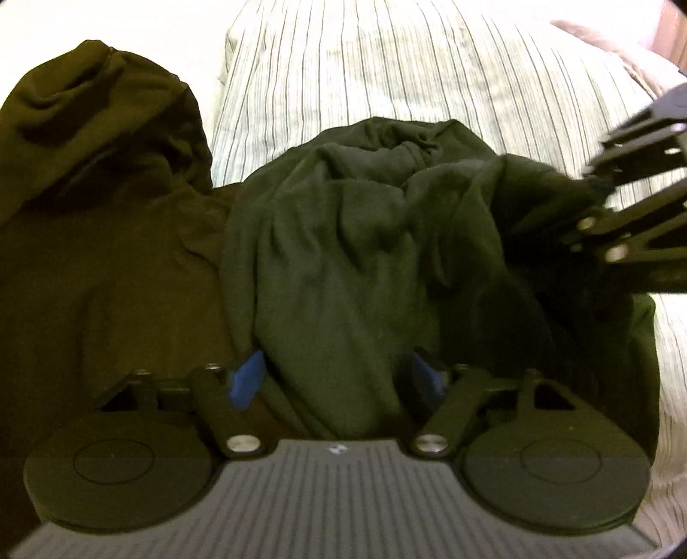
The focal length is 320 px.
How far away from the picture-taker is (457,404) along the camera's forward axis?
3.02 inches

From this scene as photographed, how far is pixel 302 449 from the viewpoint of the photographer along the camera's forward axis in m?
0.06

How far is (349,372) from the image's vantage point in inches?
5.91

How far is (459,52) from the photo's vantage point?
251 mm

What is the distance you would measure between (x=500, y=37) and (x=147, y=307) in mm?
397

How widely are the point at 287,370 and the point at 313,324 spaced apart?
0.03m

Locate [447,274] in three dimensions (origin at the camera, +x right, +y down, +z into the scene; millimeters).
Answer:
(54, -7, 163)

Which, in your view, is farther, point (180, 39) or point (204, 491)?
point (180, 39)

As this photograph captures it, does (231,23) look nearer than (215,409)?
No

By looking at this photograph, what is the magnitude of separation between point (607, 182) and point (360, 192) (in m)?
0.14

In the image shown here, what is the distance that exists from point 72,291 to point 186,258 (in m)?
0.08

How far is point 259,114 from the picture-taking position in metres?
0.29

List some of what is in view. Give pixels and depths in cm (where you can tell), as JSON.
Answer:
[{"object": "pale pinkish cloth", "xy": [604, 45]}, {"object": "striped bedspread", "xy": [387, 65], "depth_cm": 27.0}, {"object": "crumpled black garment", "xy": [365, 258], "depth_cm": 17.9}, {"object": "dark brown garment", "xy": [107, 215], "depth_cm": 14.0}]

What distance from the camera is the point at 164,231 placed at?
0.18m

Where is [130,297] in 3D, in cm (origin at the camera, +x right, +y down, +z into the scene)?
(-11.4, 0.5, 14.5)

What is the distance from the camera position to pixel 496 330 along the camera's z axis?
0.471 ft

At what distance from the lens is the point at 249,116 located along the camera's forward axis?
0.29m

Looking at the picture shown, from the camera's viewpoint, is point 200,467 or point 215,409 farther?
point 215,409
